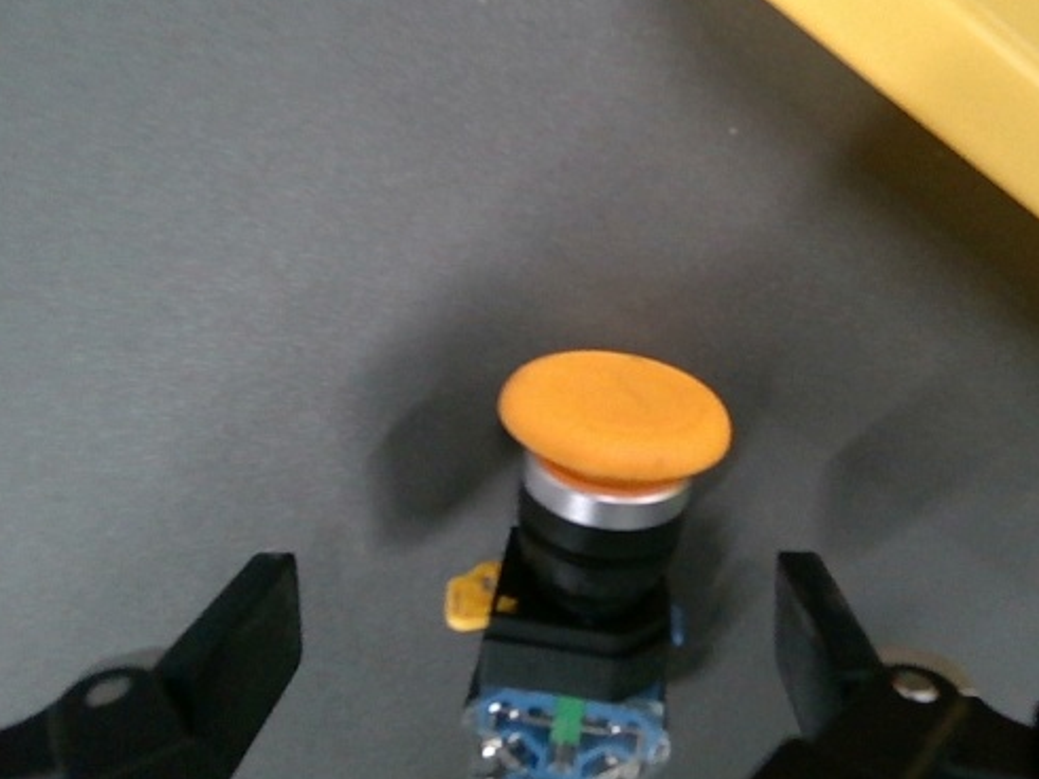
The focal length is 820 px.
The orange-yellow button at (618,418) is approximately 1.5 inches in width.
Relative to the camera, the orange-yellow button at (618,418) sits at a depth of 5.2 inches.
